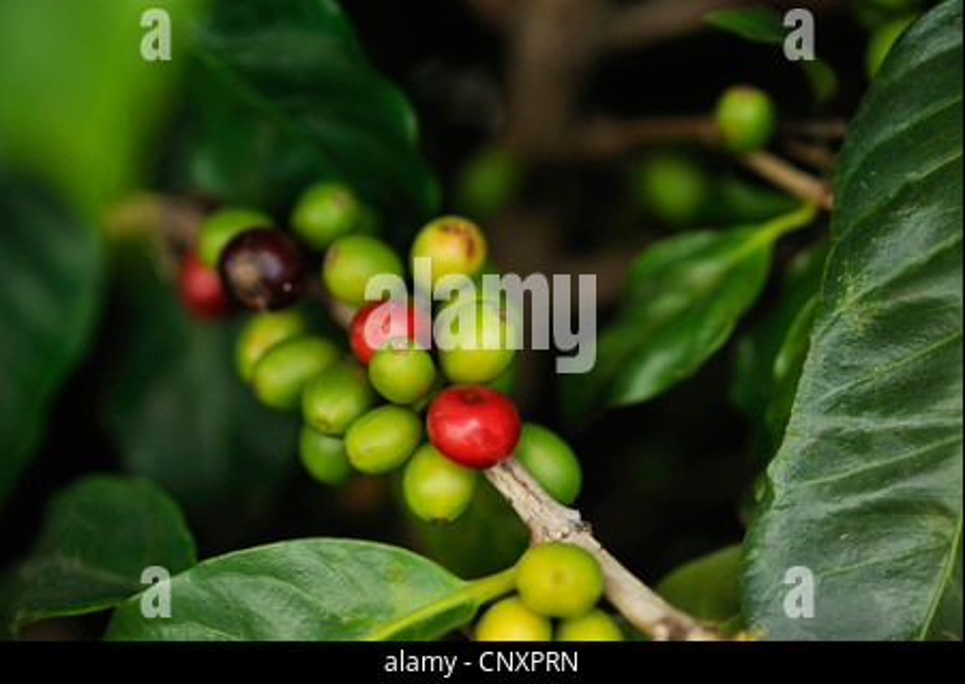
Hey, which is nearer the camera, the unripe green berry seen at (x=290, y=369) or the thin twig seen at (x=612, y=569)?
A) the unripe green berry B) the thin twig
B)

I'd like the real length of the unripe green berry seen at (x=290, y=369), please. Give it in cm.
1.5 centimetres

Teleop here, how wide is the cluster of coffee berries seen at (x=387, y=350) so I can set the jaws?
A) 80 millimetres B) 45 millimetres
B)

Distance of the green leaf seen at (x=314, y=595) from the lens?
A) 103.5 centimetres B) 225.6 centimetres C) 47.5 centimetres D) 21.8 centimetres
D)

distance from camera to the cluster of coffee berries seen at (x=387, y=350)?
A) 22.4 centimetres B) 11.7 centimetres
A)

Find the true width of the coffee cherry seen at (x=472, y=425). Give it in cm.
1.3 centimetres

